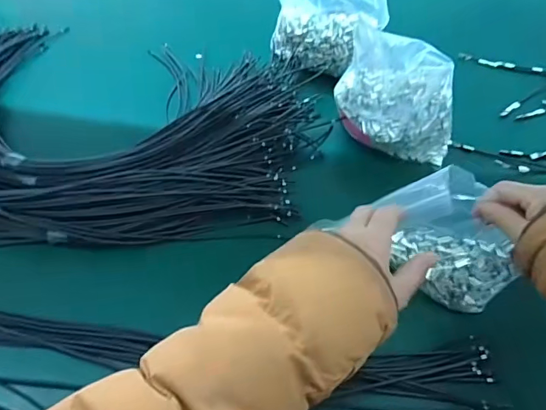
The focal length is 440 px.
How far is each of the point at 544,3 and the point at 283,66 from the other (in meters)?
0.691

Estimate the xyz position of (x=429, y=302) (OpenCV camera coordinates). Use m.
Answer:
(0.191, 0.119, 0.542)

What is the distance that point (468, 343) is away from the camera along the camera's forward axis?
1.654 feet

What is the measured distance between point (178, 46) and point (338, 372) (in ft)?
2.525

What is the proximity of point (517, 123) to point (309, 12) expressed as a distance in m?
0.406

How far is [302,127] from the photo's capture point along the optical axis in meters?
0.717

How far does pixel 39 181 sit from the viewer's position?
0.610 m

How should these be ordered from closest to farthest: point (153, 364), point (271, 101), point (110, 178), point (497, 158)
point (153, 364) → point (110, 178) → point (497, 158) → point (271, 101)

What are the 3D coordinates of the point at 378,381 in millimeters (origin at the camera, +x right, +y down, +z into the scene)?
(111, 185, 471)

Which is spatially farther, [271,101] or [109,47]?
[109,47]

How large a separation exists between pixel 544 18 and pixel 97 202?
107.0cm

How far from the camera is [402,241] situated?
51.0 cm

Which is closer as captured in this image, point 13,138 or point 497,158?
point 497,158

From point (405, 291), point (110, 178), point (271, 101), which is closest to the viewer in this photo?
point (405, 291)

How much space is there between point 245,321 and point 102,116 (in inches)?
28.78

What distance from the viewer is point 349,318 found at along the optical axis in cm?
31.4

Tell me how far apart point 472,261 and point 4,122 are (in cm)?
80.9

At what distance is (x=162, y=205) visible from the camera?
0.587 m

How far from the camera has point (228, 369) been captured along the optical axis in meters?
0.288

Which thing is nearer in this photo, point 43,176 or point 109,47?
point 43,176

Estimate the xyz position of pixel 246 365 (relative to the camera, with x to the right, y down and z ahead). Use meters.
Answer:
(-0.017, 0.104, 0.290)

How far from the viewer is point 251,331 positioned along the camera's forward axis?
29.7cm

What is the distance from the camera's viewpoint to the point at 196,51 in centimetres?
87.2
